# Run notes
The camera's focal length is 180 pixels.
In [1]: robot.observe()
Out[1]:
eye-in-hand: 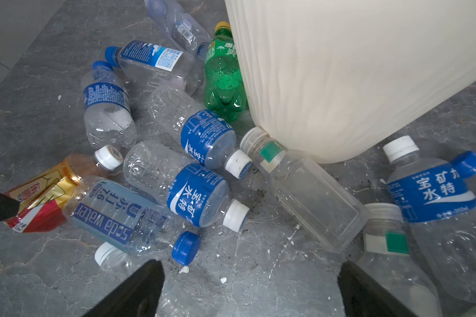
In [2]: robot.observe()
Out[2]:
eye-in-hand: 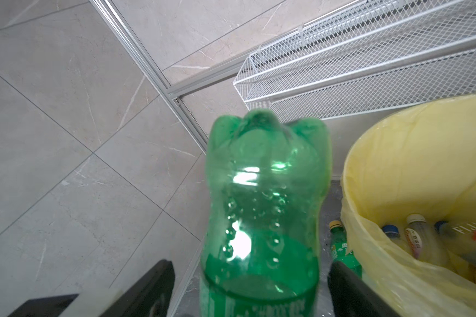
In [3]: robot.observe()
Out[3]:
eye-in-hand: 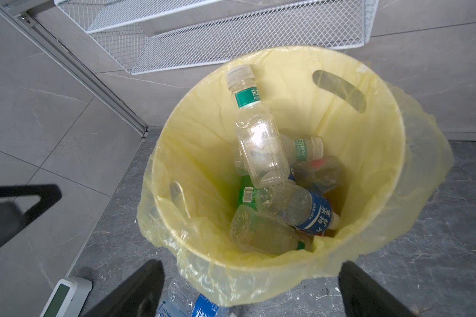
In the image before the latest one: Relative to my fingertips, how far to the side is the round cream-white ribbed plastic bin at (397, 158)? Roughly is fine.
right 26 cm
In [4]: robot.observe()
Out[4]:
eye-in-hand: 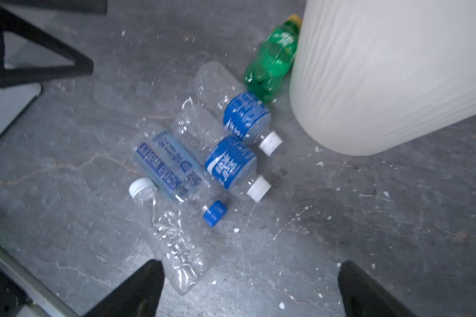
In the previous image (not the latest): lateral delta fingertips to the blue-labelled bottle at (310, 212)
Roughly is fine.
right 10 cm
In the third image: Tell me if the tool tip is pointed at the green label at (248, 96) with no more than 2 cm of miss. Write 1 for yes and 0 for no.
0
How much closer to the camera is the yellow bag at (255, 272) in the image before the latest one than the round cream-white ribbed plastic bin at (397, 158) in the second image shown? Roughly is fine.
19 cm
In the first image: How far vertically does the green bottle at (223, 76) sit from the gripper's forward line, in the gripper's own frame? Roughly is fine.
up 7 cm
